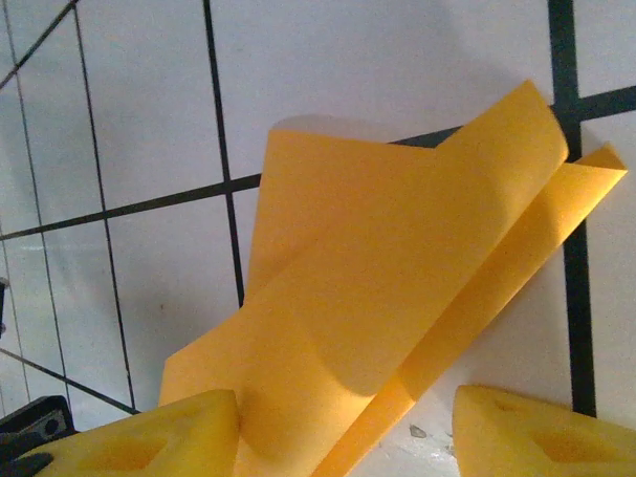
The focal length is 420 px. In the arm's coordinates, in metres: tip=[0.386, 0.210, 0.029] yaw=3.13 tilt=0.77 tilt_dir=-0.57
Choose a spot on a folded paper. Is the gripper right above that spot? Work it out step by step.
Folded paper: pixel (398, 273)
Spot straight below the gripper: (344, 408)
Offset right in the image ~ 0.016 m
Offset up in the image ~ 0.032 m
Image right, in the arm's axes = (cos(yaw), sin(yaw)) = (cos(3.13), sin(3.13)) = (-1.000, 0.012)
Image up, in the arm's axes = (-sin(yaw), cos(yaw)) = (-0.012, -1.000)
Move = offset right * image right + offset up * image up = 0.016 * (-1.000, 0.012) + 0.032 * (-0.012, -1.000) = (-0.016, -0.032) m
New position = tip + move = (0.386, 0.210) + (-0.016, -0.032) = (0.370, 0.178) m
Distance to move = sqrt((-0.016)**2 + (-0.032)**2) = 0.036 m
Lined up (within 0.02 m)? 0.036 >= 0.02, so no
